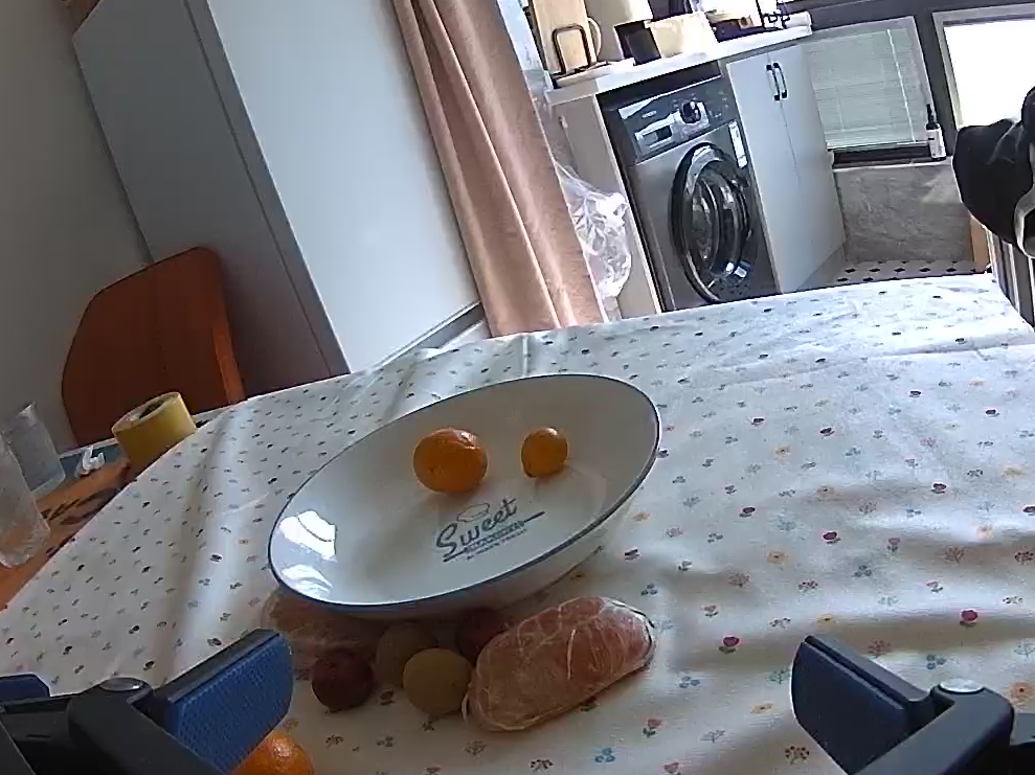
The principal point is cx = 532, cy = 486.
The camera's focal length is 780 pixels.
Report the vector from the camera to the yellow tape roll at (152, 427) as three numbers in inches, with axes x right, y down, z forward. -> (-14.7, -0.8, 27.1)
